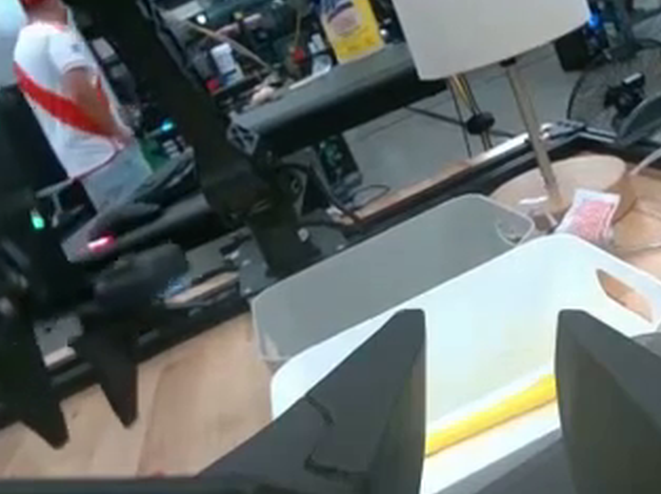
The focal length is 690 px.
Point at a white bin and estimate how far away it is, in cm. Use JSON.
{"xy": [491, 312], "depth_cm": 38.6}
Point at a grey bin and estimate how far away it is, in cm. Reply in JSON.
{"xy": [459, 236], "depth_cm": 53.5}
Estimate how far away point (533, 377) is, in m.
0.364
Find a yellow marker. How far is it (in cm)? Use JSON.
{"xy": [518, 404], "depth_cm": 34.3}
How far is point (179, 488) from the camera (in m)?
0.035
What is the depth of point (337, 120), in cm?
104.1
